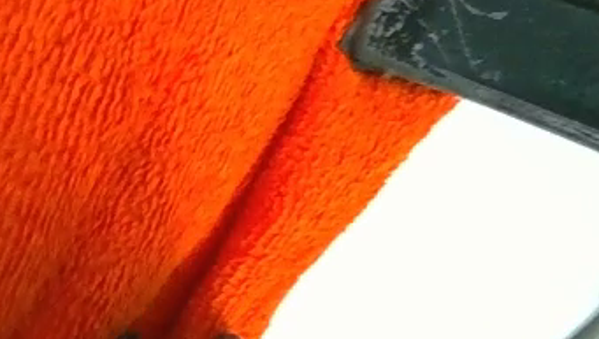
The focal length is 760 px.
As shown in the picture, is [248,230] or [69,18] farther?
[248,230]

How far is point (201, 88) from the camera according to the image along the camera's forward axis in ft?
0.41

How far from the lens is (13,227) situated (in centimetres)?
10.8

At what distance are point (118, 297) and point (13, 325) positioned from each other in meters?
0.02

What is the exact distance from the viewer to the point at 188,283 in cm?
14.2

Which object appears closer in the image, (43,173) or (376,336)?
(43,173)

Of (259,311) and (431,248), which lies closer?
(259,311)

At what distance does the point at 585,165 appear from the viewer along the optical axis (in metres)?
0.35

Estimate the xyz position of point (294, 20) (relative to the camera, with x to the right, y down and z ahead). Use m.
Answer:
(-0.002, -0.026, 0.138)

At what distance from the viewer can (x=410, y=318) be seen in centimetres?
26.9

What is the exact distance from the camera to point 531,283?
1.202 ft

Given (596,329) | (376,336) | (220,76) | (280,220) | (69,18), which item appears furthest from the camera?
(596,329)

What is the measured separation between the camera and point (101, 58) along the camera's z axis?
0.366 ft

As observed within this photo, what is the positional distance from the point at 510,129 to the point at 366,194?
0.13 metres

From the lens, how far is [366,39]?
0.499 feet

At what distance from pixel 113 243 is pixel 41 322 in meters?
0.02

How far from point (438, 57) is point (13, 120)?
8.3cm

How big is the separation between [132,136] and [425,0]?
6.4 cm

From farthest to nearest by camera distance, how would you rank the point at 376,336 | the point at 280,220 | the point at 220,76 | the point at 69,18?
the point at 376,336 → the point at 280,220 → the point at 220,76 → the point at 69,18

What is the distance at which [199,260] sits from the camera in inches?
5.55

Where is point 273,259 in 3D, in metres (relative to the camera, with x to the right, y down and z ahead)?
(-0.006, 0.018, 0.149)

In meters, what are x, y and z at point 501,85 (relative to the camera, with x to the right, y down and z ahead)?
(0.037, -0.015, 0.153)

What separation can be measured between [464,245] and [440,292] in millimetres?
19
